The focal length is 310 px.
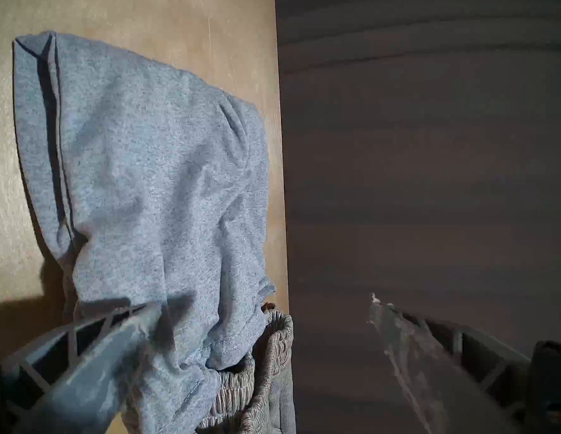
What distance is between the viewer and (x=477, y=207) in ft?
2.53

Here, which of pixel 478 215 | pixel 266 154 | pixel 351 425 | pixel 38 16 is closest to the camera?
pixel 38 16

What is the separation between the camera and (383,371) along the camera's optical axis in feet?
2.97

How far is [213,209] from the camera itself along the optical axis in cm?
21.6

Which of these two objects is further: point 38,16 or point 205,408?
point 205,408

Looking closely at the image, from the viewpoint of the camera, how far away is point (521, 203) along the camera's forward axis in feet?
2.38

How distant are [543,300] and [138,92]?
1001mm

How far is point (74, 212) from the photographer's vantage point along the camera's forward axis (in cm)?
12.6

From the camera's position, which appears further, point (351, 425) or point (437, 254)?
point (351, 425)

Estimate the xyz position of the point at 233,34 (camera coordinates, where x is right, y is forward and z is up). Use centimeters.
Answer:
(-4.5, 28.7, 17.9)

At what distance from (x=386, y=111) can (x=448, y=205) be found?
30.4 cm

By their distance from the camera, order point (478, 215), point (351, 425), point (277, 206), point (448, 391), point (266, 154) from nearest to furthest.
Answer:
point (448, 391)
point (266, 154)
point (277, 206)
point (478, 215)
point (351, 425)

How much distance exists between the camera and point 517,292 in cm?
74.6

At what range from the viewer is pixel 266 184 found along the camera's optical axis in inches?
11.39

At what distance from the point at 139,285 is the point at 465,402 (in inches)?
5.19

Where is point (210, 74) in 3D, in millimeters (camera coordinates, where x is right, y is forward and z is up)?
(-60, 256, 123)

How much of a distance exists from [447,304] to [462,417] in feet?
2.91

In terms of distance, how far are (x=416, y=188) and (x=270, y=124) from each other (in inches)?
23.43

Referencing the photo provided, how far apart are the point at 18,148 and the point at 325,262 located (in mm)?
878

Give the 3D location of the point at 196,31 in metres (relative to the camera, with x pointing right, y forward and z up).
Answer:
(-0.068, 0.237, 0.152)

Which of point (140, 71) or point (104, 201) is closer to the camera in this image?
point (104, 201)

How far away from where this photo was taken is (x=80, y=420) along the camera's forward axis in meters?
0.06

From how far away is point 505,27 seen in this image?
67.7cm
